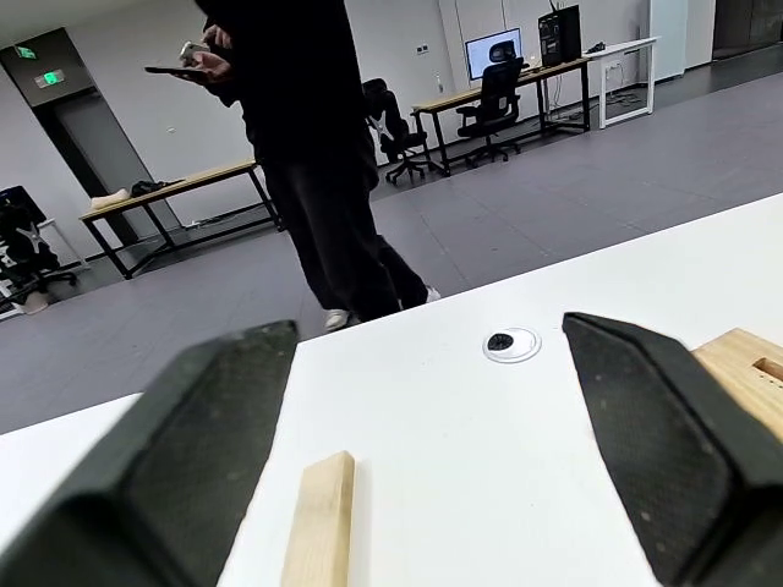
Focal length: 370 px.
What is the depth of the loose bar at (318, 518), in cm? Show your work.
True size ~ 4.4 cm
Endpoints: (294, 517), (350, 521)
Size in the image = sqrt((350 - 294)**2 + (521 - 517)**2) = 56 px
Depth = focal length * true size / size in the image = 370 * 4.4 / 56 = 29.1 cm
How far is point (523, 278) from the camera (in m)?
0.49
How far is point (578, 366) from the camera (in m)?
0.09
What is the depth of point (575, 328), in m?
0.09
